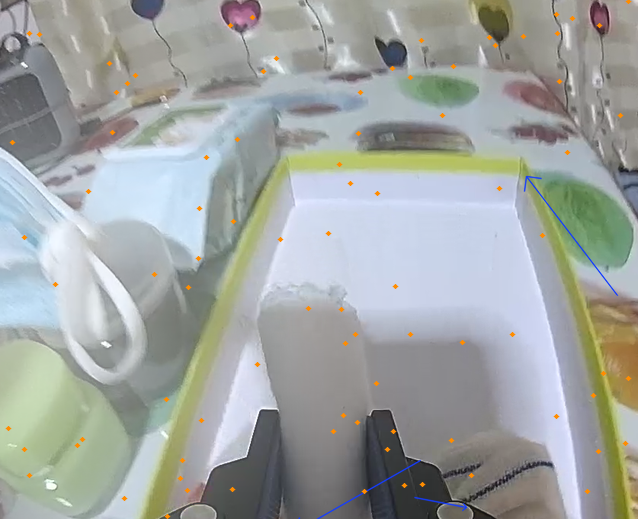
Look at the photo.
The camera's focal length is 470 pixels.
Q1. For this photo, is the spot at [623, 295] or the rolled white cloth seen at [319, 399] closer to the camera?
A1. the rolled white cloth seen at [319, 399]

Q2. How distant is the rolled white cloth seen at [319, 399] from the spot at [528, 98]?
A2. 42.8cm

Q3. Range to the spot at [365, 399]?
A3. 11.4cm

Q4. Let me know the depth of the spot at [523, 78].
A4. 47.5cm

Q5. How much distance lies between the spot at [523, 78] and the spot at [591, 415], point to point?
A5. 44.5cm

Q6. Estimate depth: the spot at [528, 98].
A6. 42.4cm

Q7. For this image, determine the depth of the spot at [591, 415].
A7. 14.6cm

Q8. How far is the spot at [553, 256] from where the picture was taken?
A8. 20.9cm

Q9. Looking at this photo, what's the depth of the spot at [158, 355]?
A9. 18.7cm

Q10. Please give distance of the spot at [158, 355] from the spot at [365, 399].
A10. 10.8cm

